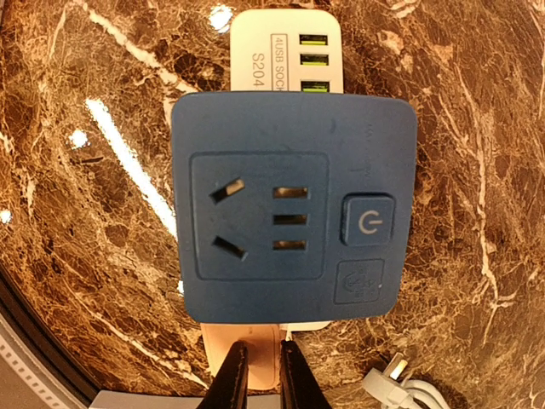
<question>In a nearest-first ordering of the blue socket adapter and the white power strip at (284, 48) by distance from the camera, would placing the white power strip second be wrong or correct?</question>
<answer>Correct</answer>
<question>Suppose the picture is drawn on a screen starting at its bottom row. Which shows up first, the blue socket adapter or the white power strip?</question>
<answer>The blue socket adapter</answer>
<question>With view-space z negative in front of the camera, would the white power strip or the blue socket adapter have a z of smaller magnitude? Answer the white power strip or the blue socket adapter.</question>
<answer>The blue socket adapter</answer>
